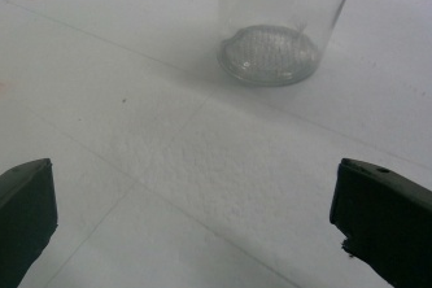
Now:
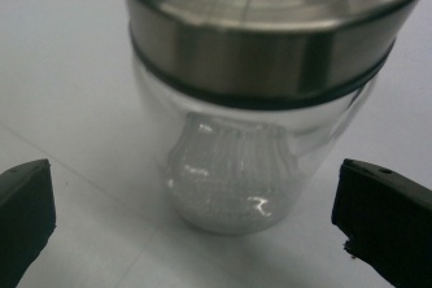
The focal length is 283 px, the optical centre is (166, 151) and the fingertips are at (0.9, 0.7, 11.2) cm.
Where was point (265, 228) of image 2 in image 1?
[295, 83]
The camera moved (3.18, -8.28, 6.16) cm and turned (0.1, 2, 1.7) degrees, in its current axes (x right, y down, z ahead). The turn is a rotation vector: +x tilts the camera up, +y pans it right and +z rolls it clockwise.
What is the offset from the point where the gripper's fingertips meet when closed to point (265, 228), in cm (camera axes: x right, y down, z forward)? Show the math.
Same point in image 1: (295, 83)
Lens distortion: small
With the camera's turn undone = (295, 83) rotated by (-0.1, -2, -1.7) degrees = (281, 81)
Disparity in y = 81 - 228 = -147 px
Pixels from centre = 81 - 151 = -70 px
Depth = (focal length * move down - pixels from centre * move ahead) / disparity = (283 * (-8.28) - (-70) * 6.16) / (-147) = (-2343.24 - (-431.2)) / (-147) = -1912.04 / (-147) = 13.0 cm
Right of the camera = (x - centre x) * depth / focal length = (265 - 166) * 13.0 / 283 = 4.5 cm
Down from the camera = (y - centre y) * depth / focal length = (228 - 151) * 13.0 / 283 = 3.5 cm
From the fingertips = (right, down, depth) - fingertips = (4.5, 3.5, 13.0) - (0.9, 0.7, 11.2) = (3.6, 2.8, 1.8) cm
Would closing now pinch that exact spot? no
